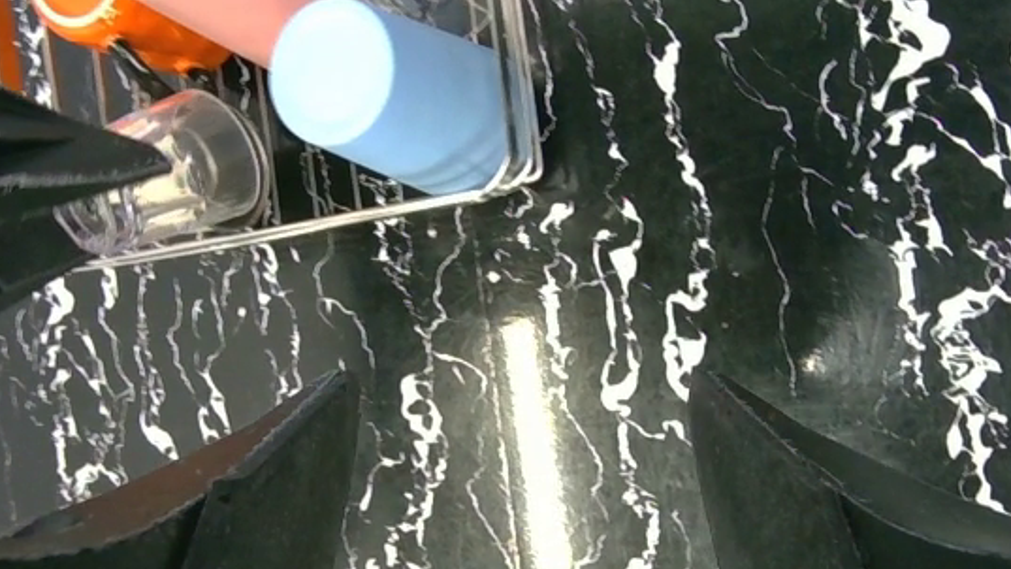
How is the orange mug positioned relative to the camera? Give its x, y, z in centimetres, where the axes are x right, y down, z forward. [-24.7, -15.9, 39.7]
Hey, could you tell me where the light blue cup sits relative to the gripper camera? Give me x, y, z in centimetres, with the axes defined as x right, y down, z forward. [-6.1, -8.2, 29.1]
